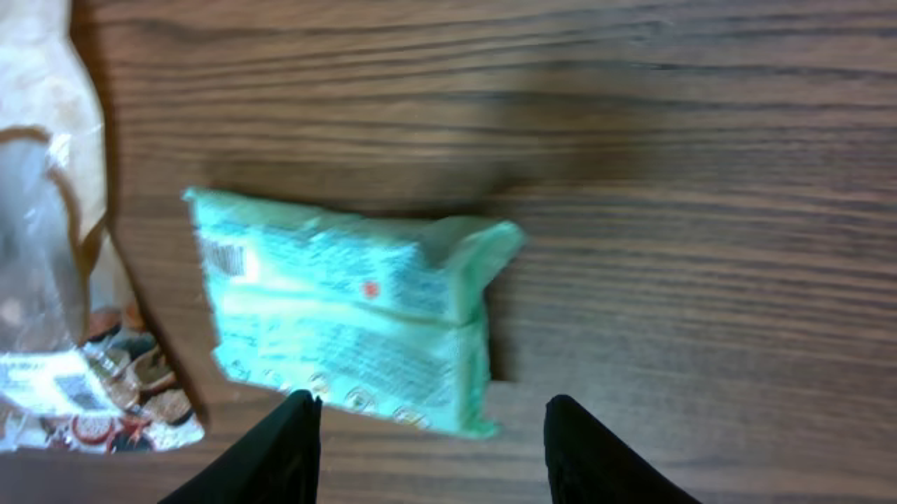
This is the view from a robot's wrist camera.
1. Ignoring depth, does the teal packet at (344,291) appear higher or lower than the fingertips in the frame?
higher
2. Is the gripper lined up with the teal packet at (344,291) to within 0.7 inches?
no
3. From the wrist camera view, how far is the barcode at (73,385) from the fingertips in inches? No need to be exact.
7 inches
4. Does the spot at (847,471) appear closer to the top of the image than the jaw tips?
no
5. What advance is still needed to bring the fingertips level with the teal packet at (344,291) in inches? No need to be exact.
2 inches
